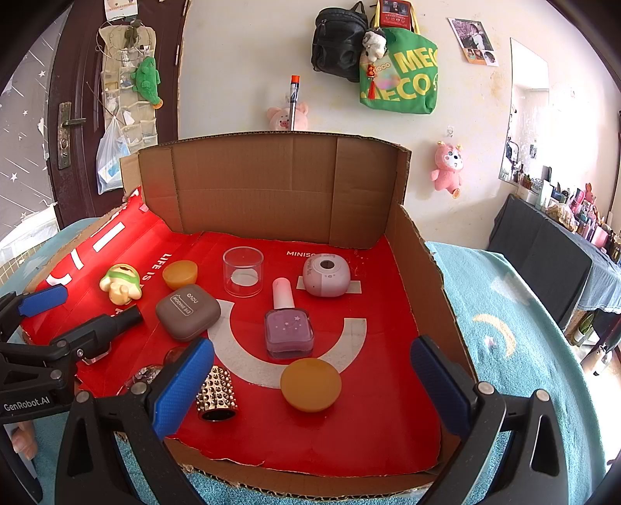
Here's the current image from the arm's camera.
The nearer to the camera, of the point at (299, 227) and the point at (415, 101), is the point at (299, 227).
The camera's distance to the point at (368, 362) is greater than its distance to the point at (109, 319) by 5.3 centimeters.
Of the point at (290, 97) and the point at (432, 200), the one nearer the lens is the point at (290, 97).
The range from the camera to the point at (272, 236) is 30.1 centimeters.
